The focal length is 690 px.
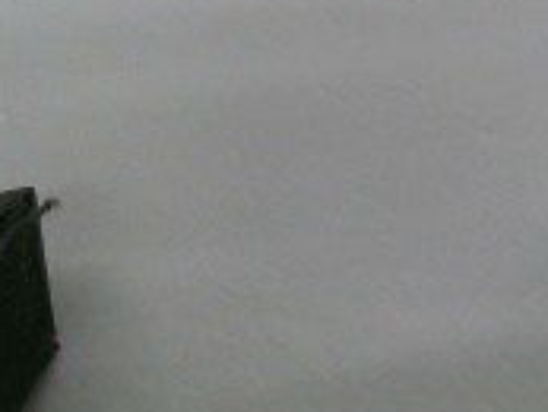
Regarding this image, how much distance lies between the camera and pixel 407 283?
0.098 meters

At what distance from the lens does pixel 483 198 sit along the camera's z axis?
0.102 metres

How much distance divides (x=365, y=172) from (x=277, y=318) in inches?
1.05

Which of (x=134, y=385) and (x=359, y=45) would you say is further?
(x=359, y=45)

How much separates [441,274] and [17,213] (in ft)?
0.188

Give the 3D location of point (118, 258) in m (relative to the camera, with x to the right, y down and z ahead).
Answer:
(-0.023, 0.008, 0.102)

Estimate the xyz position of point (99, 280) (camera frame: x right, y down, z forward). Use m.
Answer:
(-0.025, 0.011, 0.101)

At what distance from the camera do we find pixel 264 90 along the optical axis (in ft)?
0.371

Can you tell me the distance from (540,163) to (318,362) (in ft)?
0.154

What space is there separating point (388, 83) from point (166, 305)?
0.164 ft

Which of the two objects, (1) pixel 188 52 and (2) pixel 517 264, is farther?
(1) pixel 188 52

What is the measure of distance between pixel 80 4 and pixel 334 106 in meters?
0.050

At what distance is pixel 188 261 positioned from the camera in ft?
0.330

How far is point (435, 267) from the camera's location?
0.322 feet

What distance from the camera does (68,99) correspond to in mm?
114

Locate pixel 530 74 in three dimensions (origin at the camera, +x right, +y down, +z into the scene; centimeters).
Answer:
(4.2, -2.2, 11.1)

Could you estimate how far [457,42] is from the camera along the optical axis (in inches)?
4.58

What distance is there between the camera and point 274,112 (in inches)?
4.36

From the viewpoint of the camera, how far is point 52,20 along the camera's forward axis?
12.3cm

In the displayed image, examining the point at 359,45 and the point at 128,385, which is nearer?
the point at 128,385

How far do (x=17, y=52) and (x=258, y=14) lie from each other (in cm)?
4.2
